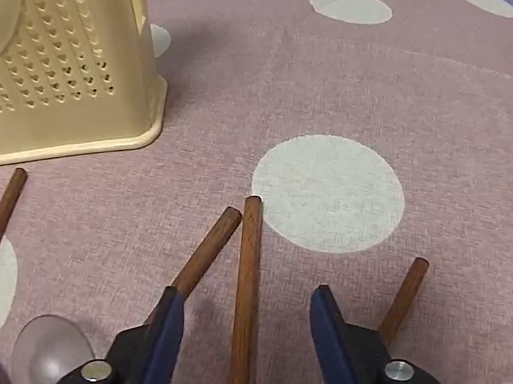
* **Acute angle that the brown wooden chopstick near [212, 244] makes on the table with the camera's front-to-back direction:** 32°
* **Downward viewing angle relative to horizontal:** 52°
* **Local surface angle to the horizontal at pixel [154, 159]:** 0°
